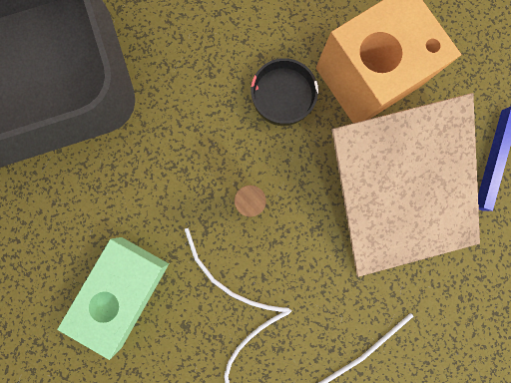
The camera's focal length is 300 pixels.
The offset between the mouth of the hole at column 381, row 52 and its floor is 0.048 metres.
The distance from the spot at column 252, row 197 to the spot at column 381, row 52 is 0.191 metres.
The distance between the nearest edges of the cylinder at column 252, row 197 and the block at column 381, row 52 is 0.127 metres.
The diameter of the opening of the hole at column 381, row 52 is 0.038 metres.
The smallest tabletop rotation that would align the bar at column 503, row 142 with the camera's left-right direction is 71°.
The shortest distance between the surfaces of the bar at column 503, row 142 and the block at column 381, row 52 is 0.091 metres.
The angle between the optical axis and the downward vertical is 5°.
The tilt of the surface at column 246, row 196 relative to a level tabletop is 0°.
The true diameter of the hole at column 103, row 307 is 0.028 metres.
